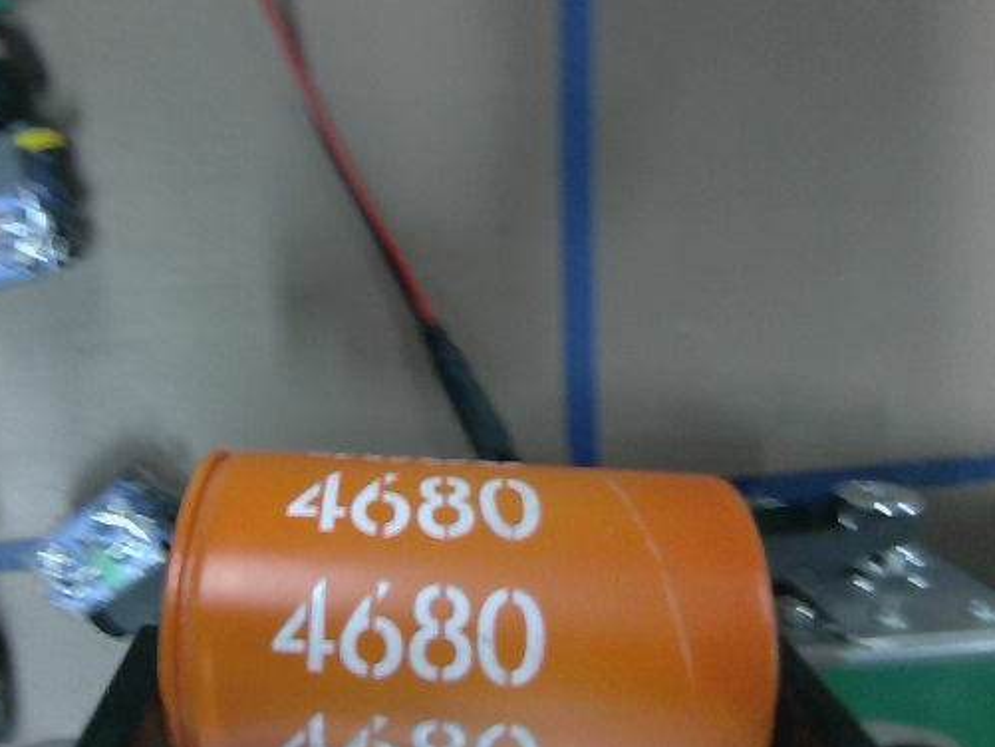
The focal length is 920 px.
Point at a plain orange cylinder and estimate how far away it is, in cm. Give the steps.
Location: (392, 618)
Edge pixels: (166, 607), (775, 639)
Size in pixels = sqrt((775 - 166)^2 + (639 - 607)^2) = 610 px
Physical size ≈ 8.2 cm
Distance = focal length * physical size / size in pixels = 920 * 8.2 / 610 = 12.4 cm
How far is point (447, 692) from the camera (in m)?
0.119
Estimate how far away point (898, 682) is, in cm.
22.6
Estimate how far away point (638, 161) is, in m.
0.275
